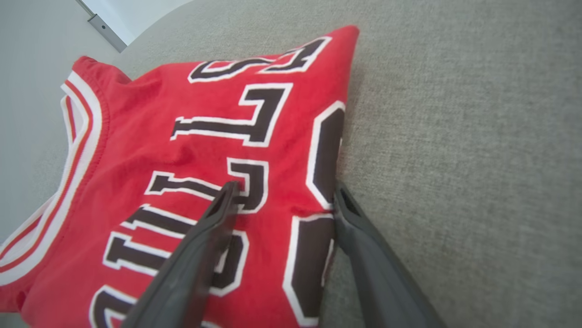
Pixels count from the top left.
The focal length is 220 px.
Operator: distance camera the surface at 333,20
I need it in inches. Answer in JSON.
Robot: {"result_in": 5.5}
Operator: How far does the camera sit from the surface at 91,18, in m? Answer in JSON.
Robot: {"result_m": 0.731}
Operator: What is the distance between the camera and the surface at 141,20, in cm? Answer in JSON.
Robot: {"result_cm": 77.0}
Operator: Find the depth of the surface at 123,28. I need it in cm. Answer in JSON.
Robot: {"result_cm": 80.8}
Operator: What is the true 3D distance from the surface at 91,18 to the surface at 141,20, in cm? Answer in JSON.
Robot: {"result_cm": 16.7}
